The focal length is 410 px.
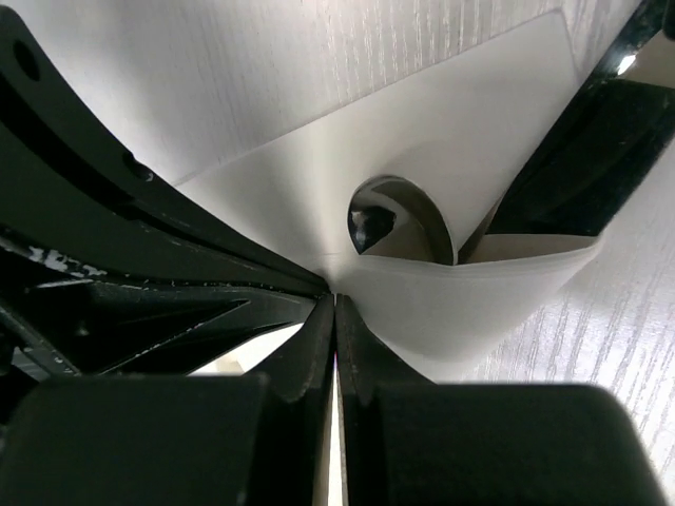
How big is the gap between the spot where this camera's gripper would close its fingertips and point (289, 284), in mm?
19

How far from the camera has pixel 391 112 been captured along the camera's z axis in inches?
5.00

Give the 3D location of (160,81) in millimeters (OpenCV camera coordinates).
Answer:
(-76, -71, 176)

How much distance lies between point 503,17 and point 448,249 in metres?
0.068

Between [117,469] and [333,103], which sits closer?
[117,469]

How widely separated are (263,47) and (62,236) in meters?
0.091

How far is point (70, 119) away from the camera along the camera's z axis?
0.305 ft

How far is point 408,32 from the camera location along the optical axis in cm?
11.3

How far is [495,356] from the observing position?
153 millimetres

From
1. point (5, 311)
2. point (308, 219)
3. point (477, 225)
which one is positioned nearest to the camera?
point (5, 311)

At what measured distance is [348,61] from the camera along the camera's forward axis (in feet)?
0.416

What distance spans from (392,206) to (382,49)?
4.8cm

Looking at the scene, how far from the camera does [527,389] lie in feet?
0.111

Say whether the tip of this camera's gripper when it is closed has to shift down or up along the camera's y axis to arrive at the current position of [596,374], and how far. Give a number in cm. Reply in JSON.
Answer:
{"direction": "down", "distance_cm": 2.3}

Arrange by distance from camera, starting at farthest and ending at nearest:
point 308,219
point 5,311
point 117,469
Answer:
1. point 308,219
2. point 5,311
3. point 117,469

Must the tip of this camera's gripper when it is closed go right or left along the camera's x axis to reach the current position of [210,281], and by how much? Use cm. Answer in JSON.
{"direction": "left", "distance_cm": 3.8}

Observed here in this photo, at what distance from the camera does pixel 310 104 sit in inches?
5.58

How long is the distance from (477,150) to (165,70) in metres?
0.132

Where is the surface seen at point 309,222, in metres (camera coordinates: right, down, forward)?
(-0.012, -0.011, 0.170)

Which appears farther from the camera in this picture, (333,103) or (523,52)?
(333,103)

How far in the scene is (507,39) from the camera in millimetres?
103

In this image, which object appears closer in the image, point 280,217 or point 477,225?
point 477,225

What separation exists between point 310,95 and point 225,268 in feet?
0.211

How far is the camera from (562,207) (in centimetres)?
11.3

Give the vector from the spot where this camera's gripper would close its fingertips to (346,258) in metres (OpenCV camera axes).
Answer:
(0.004, -0.014, 0.018)

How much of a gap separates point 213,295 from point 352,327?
0.049m

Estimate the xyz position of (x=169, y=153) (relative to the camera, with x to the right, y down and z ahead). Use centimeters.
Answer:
(-8.0, -4.5, 19.5)
